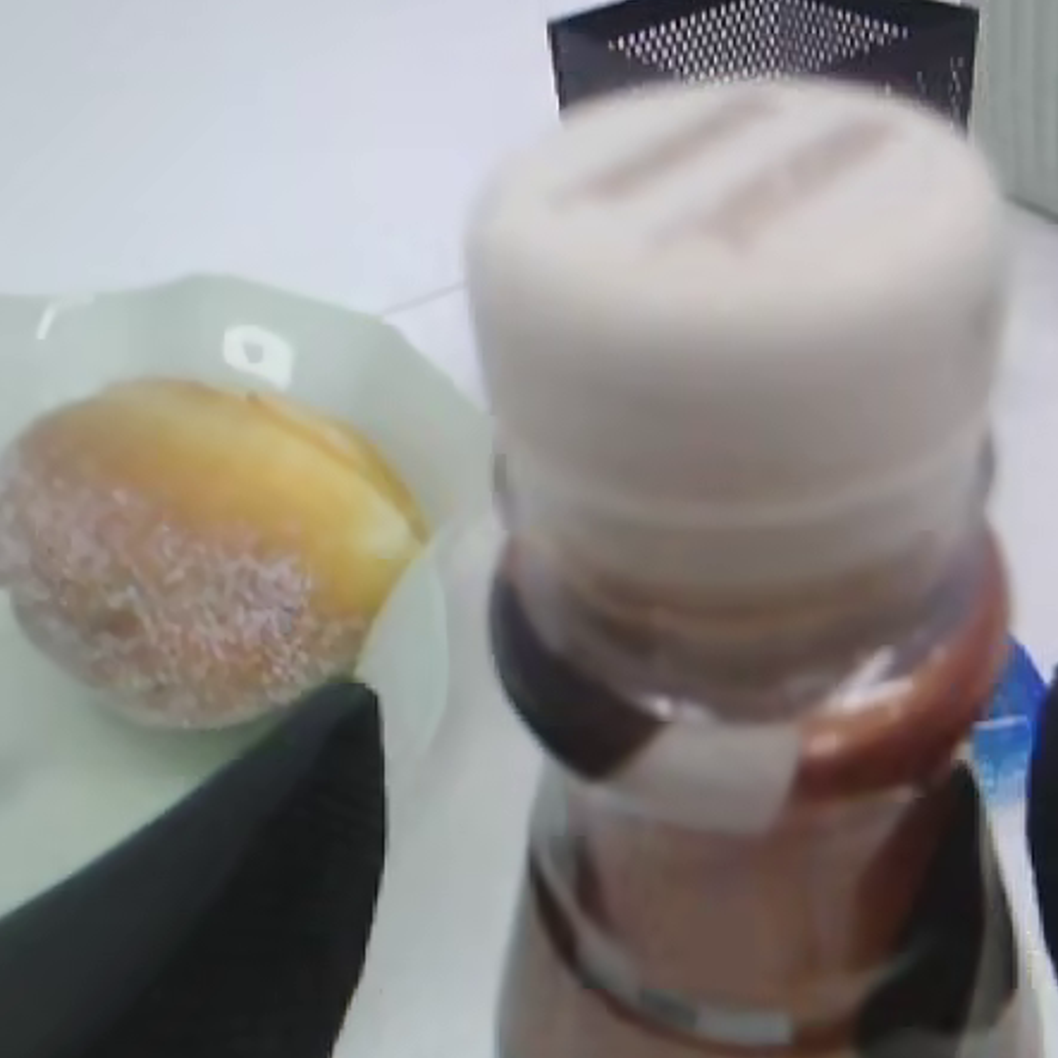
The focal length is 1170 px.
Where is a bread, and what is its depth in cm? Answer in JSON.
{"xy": [197, 540], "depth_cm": 20.8}
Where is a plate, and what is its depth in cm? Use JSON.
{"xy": [39, 779], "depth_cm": 24.3}
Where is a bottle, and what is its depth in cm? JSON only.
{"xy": [765, 717], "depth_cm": 7.3}
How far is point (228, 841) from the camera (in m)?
0.09
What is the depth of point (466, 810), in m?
0.23
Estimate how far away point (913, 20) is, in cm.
26.5
